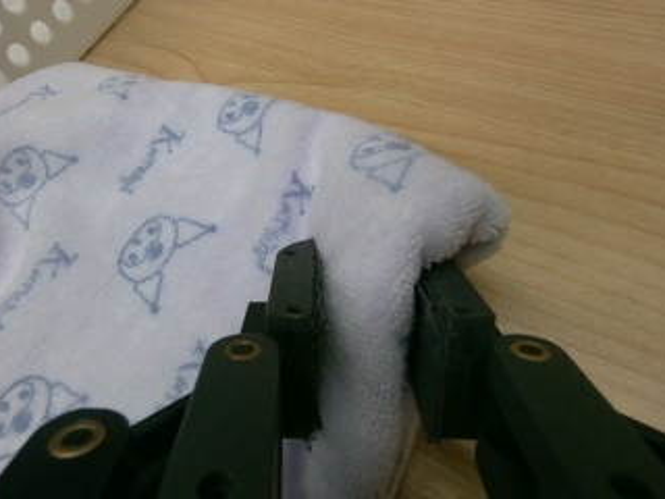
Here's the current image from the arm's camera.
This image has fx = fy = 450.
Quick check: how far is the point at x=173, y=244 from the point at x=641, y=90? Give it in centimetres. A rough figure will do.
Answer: 14 centimetres
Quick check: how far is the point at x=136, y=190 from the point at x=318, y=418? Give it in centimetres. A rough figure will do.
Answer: 8 centimetres
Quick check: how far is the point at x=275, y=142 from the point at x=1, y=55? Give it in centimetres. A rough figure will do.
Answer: 16 centimetres
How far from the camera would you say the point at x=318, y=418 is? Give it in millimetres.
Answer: 80 millimetres
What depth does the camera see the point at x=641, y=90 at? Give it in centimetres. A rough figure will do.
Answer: 14 centimetres
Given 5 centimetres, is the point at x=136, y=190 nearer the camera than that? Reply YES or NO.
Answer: NO
